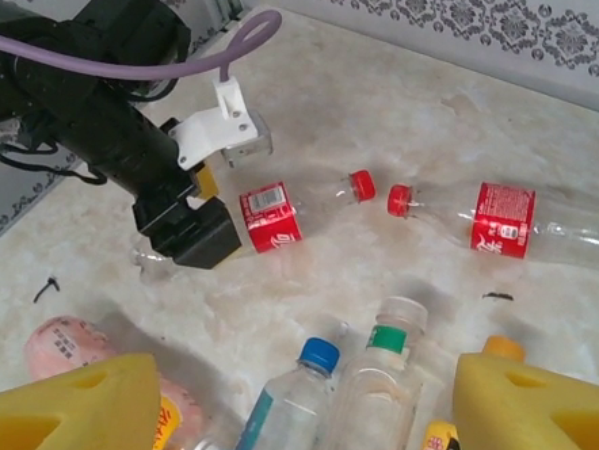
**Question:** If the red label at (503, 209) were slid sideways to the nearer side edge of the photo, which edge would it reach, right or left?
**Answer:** Right.

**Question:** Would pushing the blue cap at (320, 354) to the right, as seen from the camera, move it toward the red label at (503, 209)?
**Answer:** Yes.

